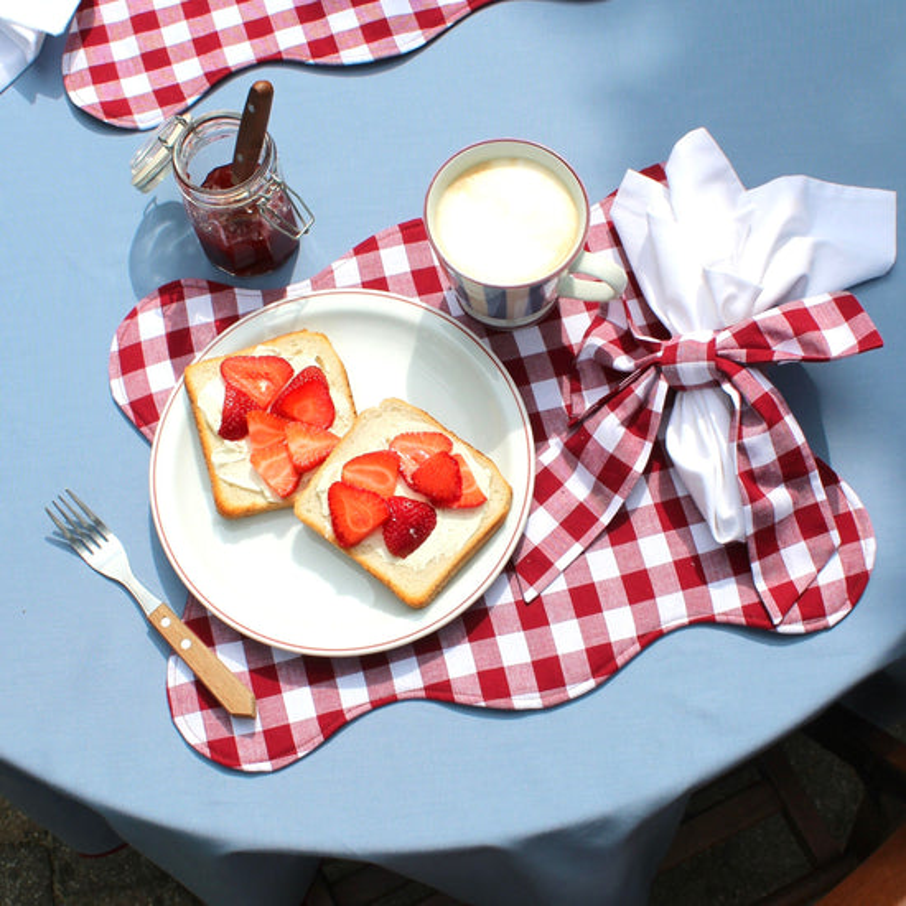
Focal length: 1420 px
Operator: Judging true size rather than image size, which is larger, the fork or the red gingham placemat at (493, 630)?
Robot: red gingham placemat
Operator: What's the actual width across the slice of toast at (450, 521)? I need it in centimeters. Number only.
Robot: 10.1
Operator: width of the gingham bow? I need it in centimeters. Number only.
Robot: 19.3
